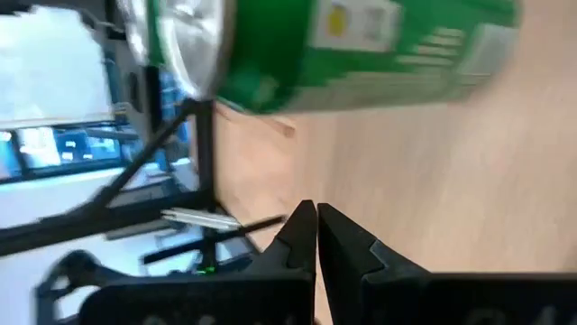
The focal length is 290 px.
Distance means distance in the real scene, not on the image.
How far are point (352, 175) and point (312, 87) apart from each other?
12.5cm

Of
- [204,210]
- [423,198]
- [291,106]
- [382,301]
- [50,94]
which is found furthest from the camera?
[50,94]

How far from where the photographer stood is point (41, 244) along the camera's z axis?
47.8cm

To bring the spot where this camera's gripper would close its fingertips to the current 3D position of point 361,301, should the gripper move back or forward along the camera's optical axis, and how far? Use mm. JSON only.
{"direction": "back", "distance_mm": 50}

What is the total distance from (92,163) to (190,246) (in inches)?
136.65

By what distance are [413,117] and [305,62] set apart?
9.7cm

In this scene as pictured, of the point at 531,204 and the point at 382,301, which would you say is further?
the point at 531,204

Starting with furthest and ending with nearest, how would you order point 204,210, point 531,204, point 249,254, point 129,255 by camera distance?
point 129,255
point 204,210
point 249,254
point 531,204

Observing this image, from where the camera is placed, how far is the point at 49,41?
241.0 cm

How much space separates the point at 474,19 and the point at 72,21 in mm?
3222

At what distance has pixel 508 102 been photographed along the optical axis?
0.12 meters

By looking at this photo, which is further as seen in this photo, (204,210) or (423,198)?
(204,210)

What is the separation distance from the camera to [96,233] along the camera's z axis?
20.20 inches

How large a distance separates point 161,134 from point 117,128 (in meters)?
2.83

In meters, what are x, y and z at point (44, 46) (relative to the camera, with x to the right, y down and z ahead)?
(-2.085, -0.970, 2.413)

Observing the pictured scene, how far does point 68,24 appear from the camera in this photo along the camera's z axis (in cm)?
242.7

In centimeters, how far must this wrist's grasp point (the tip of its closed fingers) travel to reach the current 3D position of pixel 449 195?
8.2

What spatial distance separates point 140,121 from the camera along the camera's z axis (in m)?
0.97

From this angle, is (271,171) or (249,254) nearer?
(271,171)

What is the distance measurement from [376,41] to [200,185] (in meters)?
0.60

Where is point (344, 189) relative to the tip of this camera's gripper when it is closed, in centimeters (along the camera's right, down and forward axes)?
(2.8, 0.1, 11.0)

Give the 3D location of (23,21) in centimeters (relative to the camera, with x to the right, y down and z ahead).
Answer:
(-212.1, -110.9, 227.4)

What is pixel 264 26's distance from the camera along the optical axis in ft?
0.26

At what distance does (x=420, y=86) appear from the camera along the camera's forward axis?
0.12 meters

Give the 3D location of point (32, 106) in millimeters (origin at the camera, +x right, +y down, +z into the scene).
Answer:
(-2284, -487, 2525)

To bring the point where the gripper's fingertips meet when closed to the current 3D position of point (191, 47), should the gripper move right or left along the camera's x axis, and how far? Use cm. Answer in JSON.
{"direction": "left", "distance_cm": 4.2}

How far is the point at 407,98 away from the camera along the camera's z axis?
0.12m
